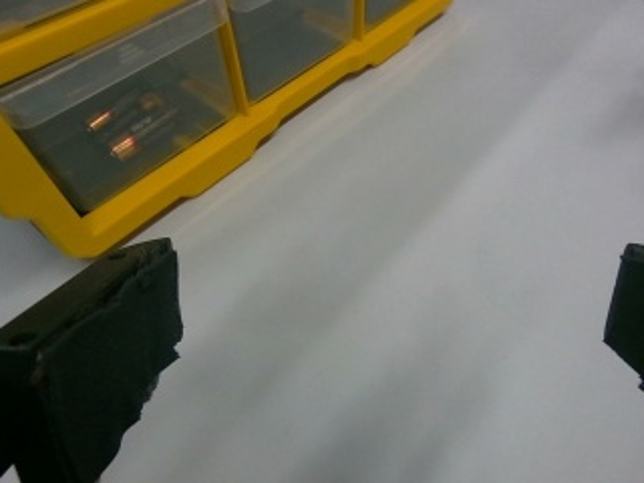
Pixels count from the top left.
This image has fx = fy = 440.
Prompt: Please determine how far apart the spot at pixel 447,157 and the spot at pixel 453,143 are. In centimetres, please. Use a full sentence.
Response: The direct distance between the spot at pixel 447,157 and the spot at pixel 453,143 works out to 1.6 cm.

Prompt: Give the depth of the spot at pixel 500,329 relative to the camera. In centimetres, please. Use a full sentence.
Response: The camera's distance to the spot at pixel 500,329 comes out to 22.5 cm.

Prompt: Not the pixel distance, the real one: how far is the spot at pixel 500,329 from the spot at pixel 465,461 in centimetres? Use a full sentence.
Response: The actual distance between the spot at pixel 500,329 and the spot at pixel 465,461 is close to 7.0 cm.

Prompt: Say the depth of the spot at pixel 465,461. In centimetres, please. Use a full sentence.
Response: From where the picture was taken, the spot at pixel 465,461 is about 18.9 cm away.

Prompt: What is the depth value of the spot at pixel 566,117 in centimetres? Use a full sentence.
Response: The z-distance from the camera to the spot at pixel 566,117 is 32.1 cm.

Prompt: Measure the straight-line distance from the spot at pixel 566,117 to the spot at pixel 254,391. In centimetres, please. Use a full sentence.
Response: The spot at pixel 566,117 and the spot at pixel 254,391 are 29.6 cm apart.

